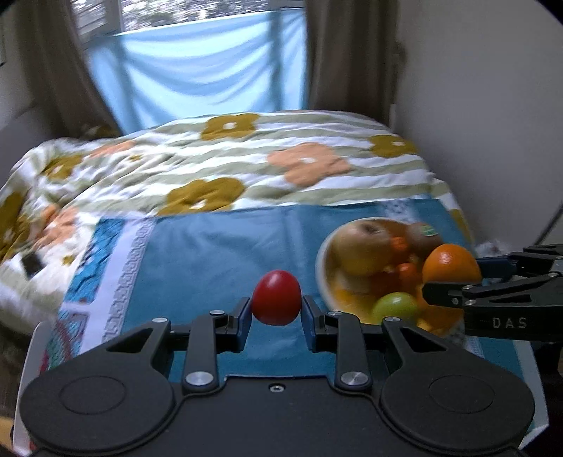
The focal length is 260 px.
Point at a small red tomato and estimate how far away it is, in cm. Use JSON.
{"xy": [276, 297], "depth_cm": 14.3}
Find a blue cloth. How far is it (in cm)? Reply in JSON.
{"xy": [245, 62], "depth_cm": 129.6}
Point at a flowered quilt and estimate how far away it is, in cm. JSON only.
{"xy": [286, 158], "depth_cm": 93.3}
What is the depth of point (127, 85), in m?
1.246
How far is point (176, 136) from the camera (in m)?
1.128
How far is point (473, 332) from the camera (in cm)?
11.4
